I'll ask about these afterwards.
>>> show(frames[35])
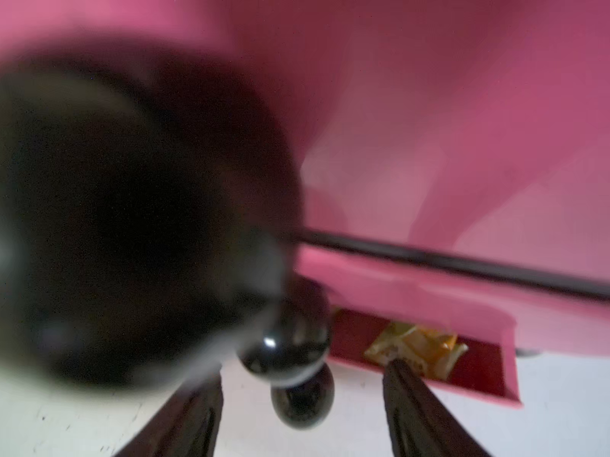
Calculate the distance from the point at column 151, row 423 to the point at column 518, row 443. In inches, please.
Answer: approximately 6.6 inches
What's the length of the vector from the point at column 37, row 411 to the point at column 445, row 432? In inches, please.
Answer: approximately 9.7 inches
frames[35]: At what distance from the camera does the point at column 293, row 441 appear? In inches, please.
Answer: approximately 5.6 inches
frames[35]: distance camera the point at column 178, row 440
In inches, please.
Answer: approximately 2.6 inches
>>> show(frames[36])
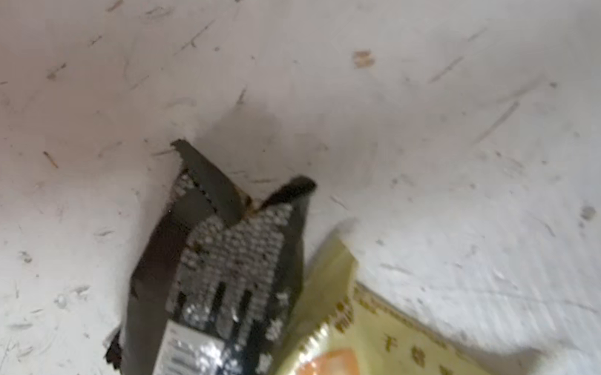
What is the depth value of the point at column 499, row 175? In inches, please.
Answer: approximately 5.7 inches
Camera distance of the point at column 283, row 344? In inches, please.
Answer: approximately 5.6 inches
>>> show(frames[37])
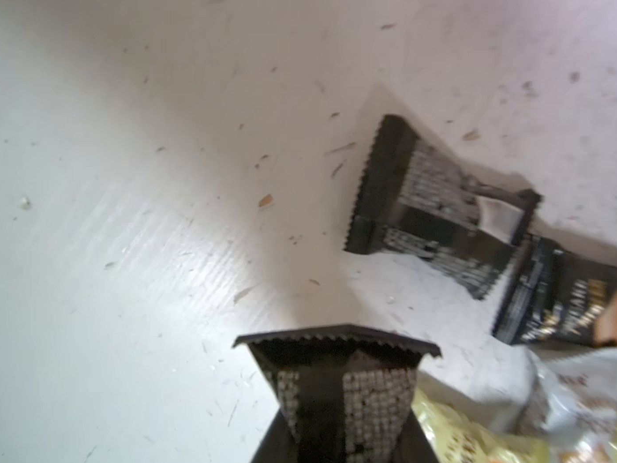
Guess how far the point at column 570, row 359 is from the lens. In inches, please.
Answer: approximately 5.2 inches
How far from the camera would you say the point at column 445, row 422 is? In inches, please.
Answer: approximately 5.2 inches
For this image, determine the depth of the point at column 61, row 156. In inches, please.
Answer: approximately 4.7 inches
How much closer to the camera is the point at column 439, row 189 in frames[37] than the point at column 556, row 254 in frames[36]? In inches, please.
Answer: 1.7 inches
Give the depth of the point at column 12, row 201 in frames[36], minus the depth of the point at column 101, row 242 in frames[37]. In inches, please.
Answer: 0.9 inches
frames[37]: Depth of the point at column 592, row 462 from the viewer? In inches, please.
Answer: approximately 5.0 inches
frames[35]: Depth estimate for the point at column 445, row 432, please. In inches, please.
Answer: approximately 2.4 inches
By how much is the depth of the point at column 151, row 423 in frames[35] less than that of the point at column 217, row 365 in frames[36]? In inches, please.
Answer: 2.3 inches
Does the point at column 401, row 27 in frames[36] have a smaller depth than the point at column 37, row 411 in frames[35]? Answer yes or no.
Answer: yes
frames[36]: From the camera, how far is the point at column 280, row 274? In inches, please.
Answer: approximately 4.9 inches
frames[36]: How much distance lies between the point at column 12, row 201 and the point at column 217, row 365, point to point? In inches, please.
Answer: approximately 3.3 inches
